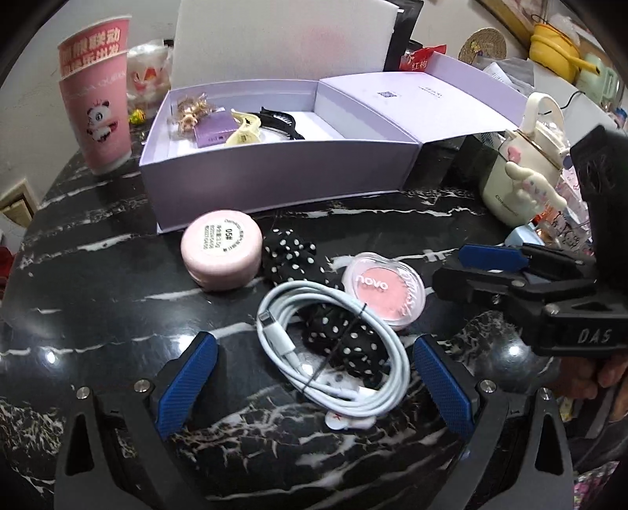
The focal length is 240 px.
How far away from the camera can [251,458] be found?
0.08 metres

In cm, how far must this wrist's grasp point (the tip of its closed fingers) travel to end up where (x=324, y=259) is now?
5.0

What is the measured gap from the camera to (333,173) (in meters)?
0.17

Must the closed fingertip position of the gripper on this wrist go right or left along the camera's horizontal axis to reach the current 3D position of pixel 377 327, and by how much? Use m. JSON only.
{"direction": "right", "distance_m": 0.030}

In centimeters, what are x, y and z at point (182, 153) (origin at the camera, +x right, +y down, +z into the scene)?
(-13.7, -11.8, 20.6)

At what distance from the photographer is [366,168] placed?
18.5cm

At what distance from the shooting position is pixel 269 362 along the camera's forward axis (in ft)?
0.38

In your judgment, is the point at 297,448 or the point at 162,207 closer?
the point at 297,448

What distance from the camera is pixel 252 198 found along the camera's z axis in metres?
0.16

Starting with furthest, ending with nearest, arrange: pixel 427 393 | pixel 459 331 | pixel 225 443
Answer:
pixel 459 331 → pixel 427 393 → pixel 225 443

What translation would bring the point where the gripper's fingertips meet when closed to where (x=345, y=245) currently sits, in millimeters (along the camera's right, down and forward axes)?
(24, -49, 40)

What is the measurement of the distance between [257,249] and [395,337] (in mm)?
85

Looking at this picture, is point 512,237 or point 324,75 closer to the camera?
point 512,237

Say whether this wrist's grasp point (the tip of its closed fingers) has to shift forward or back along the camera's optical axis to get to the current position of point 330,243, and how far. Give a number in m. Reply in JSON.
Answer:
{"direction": "forward", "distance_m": 0.039}

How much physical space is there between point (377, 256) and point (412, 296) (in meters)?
0.04

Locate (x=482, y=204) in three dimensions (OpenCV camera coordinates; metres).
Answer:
(0.232, -0.084, 0.263)

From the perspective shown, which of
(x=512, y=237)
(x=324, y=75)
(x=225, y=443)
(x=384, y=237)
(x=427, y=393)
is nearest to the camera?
(x=225, y=443)

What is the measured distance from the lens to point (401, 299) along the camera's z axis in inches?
5.53

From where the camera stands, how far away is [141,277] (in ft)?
0.41

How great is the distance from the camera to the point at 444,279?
11.6 cm

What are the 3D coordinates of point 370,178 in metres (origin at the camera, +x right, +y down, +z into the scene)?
(0.050, -0.076, 0.196)

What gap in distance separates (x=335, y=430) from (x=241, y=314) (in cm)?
7.9

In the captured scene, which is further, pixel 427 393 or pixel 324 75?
pixel 324 75

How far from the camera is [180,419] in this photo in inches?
2.53

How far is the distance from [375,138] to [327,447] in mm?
271

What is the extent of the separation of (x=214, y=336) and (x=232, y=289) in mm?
34

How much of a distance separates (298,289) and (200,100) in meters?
0.26
